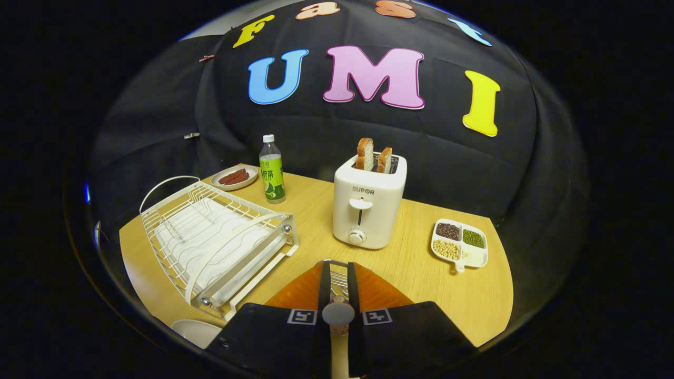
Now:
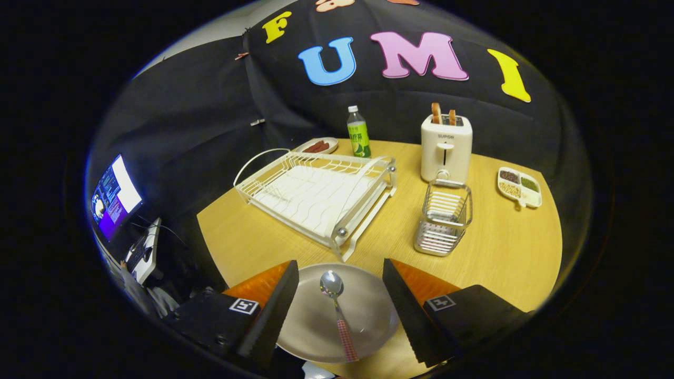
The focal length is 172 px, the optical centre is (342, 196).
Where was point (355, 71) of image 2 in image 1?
[295, 91]
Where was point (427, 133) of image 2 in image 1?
[341, 184]
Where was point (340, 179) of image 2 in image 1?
[237, 225]
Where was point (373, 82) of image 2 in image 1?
[311, 105]
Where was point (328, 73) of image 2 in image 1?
[267, 91]
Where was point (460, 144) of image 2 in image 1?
[383, 199]
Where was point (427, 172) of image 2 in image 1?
[338, 231]
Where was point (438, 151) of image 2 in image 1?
[351, 209]
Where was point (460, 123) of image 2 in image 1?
[393, 167]
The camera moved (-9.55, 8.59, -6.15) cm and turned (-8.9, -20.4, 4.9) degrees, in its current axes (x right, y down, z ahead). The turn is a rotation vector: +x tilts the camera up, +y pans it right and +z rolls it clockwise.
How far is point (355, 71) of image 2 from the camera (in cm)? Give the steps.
In image 1: (295, 91)
Lens distortion: too large to triangulate
Estimated depth: about 54.0 cm
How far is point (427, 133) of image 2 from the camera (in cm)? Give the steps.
In image 1: (341, 184)
Lens distortion: too large to triangulate
Estimated depth: about 31.9 cm
